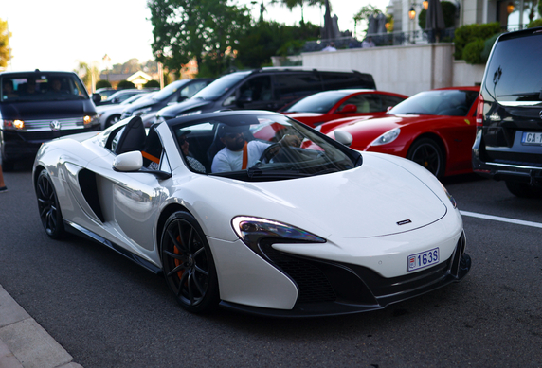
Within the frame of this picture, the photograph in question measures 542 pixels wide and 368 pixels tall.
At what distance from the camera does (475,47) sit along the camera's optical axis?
1863cm

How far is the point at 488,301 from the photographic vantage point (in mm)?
3667

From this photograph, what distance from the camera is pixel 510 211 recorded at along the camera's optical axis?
6.19 meters

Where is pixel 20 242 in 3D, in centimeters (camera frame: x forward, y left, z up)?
(569, 245, -58)

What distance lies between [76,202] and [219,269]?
224 centimetres

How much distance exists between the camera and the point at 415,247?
127 inches

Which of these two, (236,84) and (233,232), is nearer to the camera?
(233,232)

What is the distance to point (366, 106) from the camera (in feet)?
34.2

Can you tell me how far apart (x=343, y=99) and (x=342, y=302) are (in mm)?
7394

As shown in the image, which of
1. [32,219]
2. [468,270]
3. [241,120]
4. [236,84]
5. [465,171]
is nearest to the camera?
[468,270]

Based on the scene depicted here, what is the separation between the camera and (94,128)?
1151 centimetres

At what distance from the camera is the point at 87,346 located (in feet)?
10.9

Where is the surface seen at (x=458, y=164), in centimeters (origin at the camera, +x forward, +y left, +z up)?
(798, -258, 27)

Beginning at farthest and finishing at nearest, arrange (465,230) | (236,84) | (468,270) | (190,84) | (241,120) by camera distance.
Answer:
1. (190,84)
2. (236,84)
3. (465,230)
4. (241,120)
5. (468,270)

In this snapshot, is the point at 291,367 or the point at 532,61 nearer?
the point at 291,367

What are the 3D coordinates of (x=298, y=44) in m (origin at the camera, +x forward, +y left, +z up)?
(34.62, -1.61, 8.32)

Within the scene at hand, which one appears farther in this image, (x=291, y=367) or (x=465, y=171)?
(x=465, y=171)

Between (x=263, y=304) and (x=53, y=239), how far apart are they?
328 centimetres

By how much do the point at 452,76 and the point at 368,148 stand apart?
47.1 ft

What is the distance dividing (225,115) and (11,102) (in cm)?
791

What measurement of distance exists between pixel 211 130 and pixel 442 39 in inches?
733

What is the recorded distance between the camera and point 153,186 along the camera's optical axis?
13.1 feet

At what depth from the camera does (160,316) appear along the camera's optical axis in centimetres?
371
